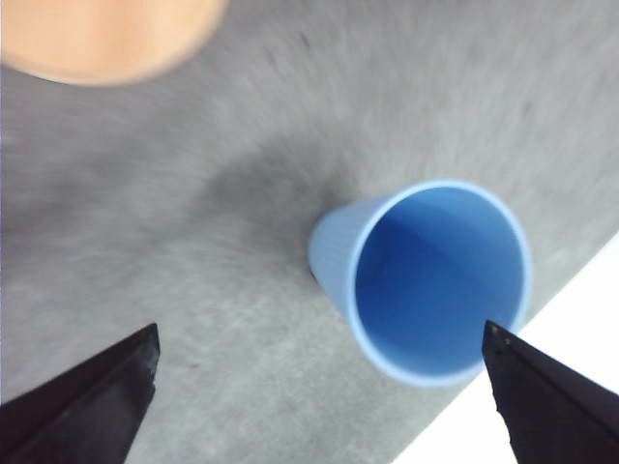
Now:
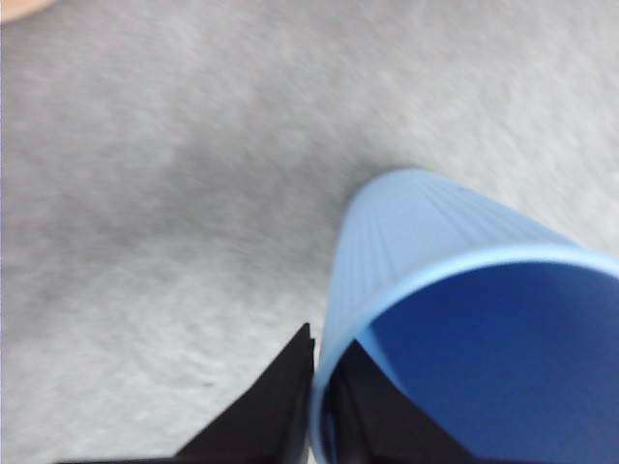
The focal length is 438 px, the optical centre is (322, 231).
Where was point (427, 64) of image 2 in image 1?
[375, 149]
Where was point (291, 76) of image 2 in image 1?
[288, 144]
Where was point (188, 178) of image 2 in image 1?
[208, 201]
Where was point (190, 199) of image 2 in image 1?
[207, 216]
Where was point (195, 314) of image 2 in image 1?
[196, 304]
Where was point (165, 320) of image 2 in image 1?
[172, 306]
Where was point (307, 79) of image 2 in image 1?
[298, 148]
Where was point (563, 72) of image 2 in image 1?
[460, 166]
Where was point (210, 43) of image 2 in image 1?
[239, 117]
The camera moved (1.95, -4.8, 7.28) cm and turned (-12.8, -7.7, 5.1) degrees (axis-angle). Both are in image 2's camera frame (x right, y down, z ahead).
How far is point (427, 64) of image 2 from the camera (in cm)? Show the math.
In image 1: (375, 149)
Lens distortion: small
With the camera's turn undone = (375, 149) rotated by (12.8, 7.7, -5.1) degrees = (429, 30)
Shift in y = 30 - 64 = -34 px
Pixels from centre = 30 - 231 = -201 px
Depth = (focal length × move down - pixels from centre × move ahead) / shift = (438 × (-4.8) - (-201) × 7.28) / (-34) = (-2102.4 - (-1463.28)) / (-34) = -639.12 / (-34) = 18.8 cm
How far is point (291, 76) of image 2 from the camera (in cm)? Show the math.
In image 1: (288, 144)
Lens distortion: small
With the camera's turn undone = (288, 144) rotated by (12.8, 7.7, -5.1) degrees = (334, 37)
Shift in x = 334 - 291 = 43 px
Pixels from centre = 334 - 322 = 12 px
Depth = (focal length × move right - pixels from centre × move ahead) / shift = (438 × 1.95 - 12 × 7.28) / 43 = (854.1 - 87.36) / 43 = 766.74 / 43 = 17.8 cm
